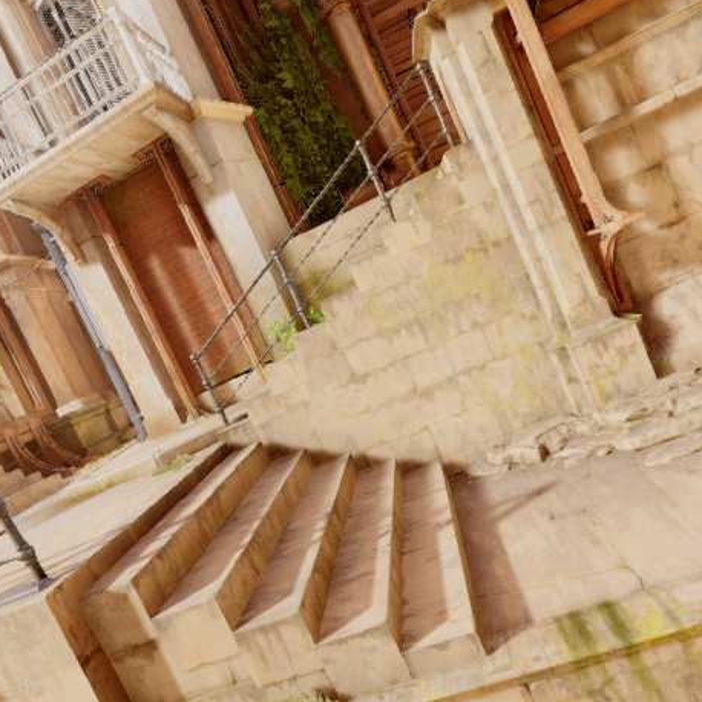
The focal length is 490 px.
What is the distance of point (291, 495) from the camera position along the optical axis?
4831mm

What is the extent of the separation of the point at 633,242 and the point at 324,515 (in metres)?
4.25

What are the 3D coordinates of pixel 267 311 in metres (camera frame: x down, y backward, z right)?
(-0.63, -7.97, -1.37)

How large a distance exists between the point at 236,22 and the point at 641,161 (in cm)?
851

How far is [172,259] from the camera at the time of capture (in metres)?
8.54

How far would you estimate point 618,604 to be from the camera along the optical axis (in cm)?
285

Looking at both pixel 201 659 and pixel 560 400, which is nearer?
pixel 201 659

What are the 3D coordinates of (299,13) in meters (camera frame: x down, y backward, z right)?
(-6.41, -9.42, -0.99)

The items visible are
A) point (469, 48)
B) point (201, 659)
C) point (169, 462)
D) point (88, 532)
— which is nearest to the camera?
point (201, 659)

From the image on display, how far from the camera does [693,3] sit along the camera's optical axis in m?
4.93

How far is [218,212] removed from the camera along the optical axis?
25.8 ft

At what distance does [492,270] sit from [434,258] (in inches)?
25.1

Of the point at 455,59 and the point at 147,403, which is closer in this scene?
the point at 455,59

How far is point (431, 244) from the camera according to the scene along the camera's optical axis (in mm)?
5407

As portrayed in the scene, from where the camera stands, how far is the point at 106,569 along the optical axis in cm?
344

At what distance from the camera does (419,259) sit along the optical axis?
5442 mm

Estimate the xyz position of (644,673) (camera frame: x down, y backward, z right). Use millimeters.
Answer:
(1749, -2674, 1584)

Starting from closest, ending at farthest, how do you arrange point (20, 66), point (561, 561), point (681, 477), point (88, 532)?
1. point (561, 561)
2. point (681, 477)
3. point (88, 532)
4. point (20, 66)

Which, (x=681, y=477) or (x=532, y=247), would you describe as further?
(x=532, y=247)

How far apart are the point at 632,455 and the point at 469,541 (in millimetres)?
1667

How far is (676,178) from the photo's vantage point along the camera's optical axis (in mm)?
5178

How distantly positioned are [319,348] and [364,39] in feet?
21.9

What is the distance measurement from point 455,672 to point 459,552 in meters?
0.94
